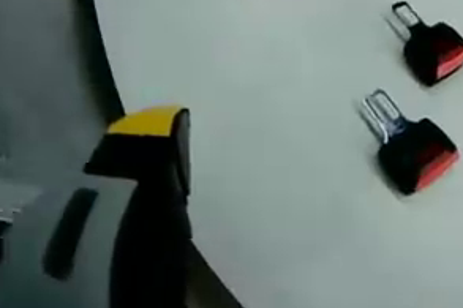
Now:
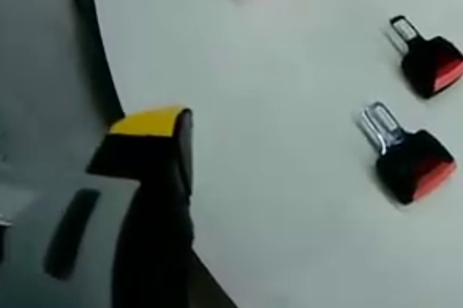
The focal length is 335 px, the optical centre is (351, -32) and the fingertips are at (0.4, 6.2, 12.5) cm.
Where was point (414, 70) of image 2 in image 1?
[416, 57]
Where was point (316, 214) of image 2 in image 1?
[318, 206]
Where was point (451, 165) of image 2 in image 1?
[454, 154]
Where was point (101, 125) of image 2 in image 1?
[101, 121]
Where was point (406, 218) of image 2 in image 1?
[409, 210]
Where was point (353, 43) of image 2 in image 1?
[353, 31]
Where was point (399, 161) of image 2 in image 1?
[401, 151]
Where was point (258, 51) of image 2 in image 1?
[258, 38]
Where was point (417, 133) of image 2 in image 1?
[420, 122]
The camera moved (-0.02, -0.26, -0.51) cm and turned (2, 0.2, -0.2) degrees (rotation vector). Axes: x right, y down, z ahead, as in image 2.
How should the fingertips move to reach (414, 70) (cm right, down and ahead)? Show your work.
In image 1: (416, 57)
Lens distortion: small
Corrected for the turn = (416, 57) rotated by (-2, -0.2, 0.2) degrees = (415, 70)
Shift in x = 415 − 414 = 1 px, too small to triangulate
Estimated depth ≈ 27.9 cm
Right of the camera ≈ 5.5 cm
Down from the camera ≈ 8.9 cm
From the fingertips = (right, down, depth) − fingertips = (5.5, 8.9, 27.9) − (0.4, 6.2, 12.5) = (5.1, 2.7, 15.4) cm
Between the fingers? no
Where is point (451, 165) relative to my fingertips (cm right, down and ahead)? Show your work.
In image 1: (454, 154)
Lens distortion: too large to triangulate
Estimated depth ≈ 21.5 cm
Right of the camera ≈ 7.6 cm
Down from the camera ≈ 15.0 cm
From the fingertips = (right, down, depth) − fingertips = (7.6, 15.0, 21.5) − (0.4, 6.2, 12.5) = (7.2, 8.8, 9.0) cm
Between the fingers? no
